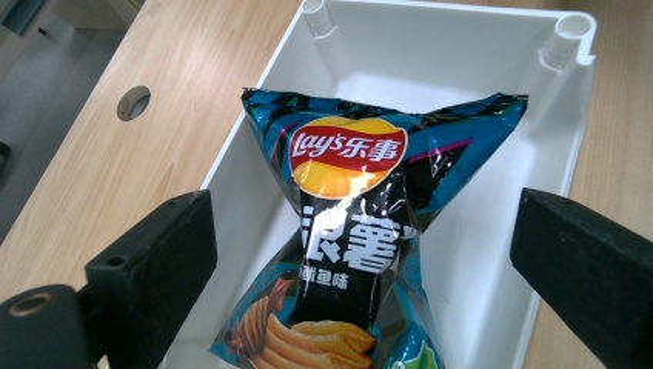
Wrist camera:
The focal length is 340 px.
Point to a white bin.
(468, 69)
At what distance from the camera does the spot at (587, 159) appear?
Approximately 22.8 cm.
Which is the far one, the spot at (565, 288) or the spot at (156, 160)?
The spot at (156, 160) lies farther out.
